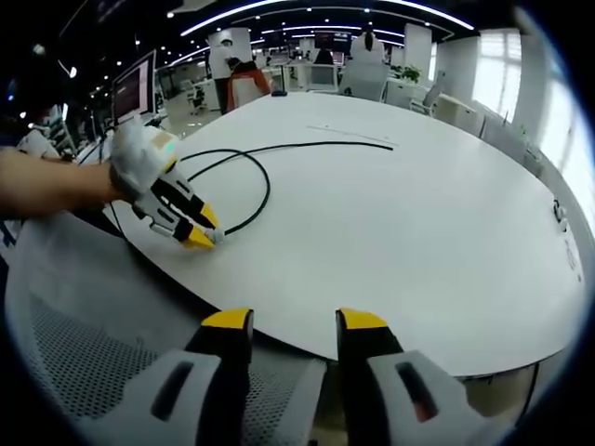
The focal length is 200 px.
Which sits in front relative to the camera, the spot at (145, 245) or the spot at (436, 359)? Reply in plain English.
Answer:
Going with the spot at (436, 359).
Who's farther from the camera here, the spot at (142, 198) or the spot at (405, 94)? Reply in plain English.
Answer:
It would be the spot at (405, 94).
So how far away from us is the spot at (248, 167) in this picture in mm? Reply in plain English.
Answer:
Depth: 427 millimetres.
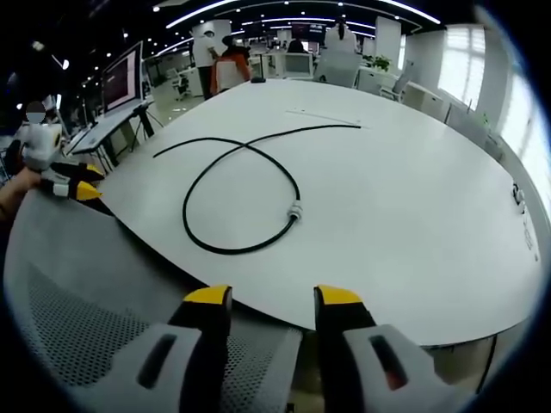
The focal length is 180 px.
Which sits in front relative to the camera, the spot at (332, 216) or the spot at (290, 343)? Reply in plain English.
Answer:
Going with the spot at (290, 343).
Who's farther from the camera here, the spot at (226, 151) or the spot at (227, 107)? Reply in plain English.
Answer:
It would be the spot at (227, 107).
So how far away from us is the spot at (402, 250) in this picture in mm? Reply in plain English.
Answer:
Depth: 234 millimetres.
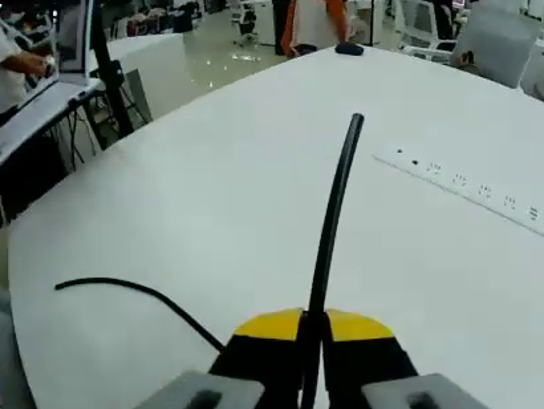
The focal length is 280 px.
Which sits in front relative to the camera, the spot at (450, 237) or the spot at (484, 51)? Reply in plain English.
Answer:
Going with the spot at (450, 237).
Who's farther from the camera here, the spot at (441, 75) or the spot at (366, 206)? Reply in plain English.
Answer:
It would be the spot at (441, 75).
So how far away from us is the spot at (486, 380) in this picture in mm? Reply in plain English.
Answer:
Depth: 149 millimetres.
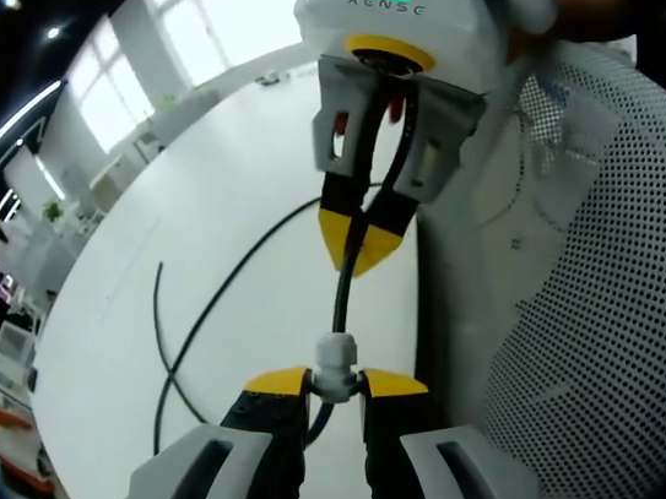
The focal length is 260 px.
Which sits in front relative to the camera, the spot at (131, 119) or the spot at (282, 364)? Reply in plain English.
Answer:
Going with the spot at (282, 364).
Who's farther from the camera here, the spot at (155, 134) or the spot at (177, 434)? Reply in plain English.
Answer:
It would be the spot at (155, 134).
So how far away from us is the spot at (136, 139) in this picture in mm? Reply in plain English.
Answer:
Depth: 2161 millimetres.
